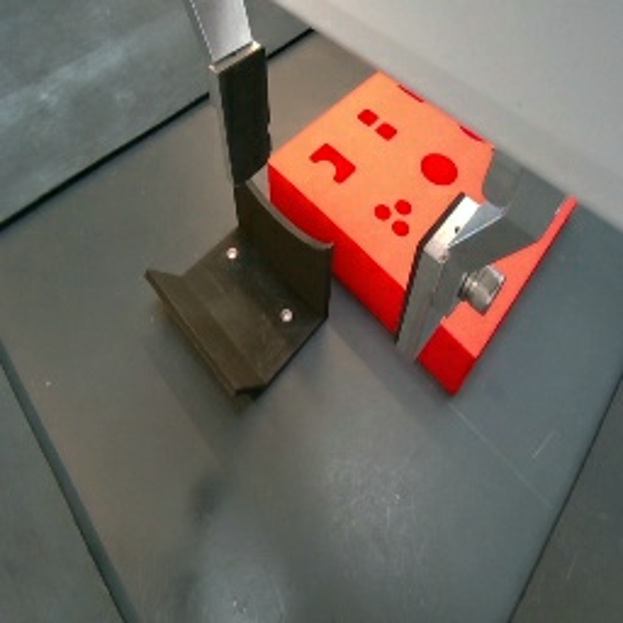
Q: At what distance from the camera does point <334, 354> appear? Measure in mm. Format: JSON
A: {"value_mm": 332}
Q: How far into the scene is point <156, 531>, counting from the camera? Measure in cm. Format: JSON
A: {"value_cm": 26.9}
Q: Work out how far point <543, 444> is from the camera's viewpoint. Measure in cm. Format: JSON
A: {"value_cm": 29.9}
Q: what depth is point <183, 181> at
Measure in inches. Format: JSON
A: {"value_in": 16.7}
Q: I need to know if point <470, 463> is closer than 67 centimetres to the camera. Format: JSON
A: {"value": true}
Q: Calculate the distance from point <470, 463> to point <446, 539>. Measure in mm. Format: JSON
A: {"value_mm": 49}
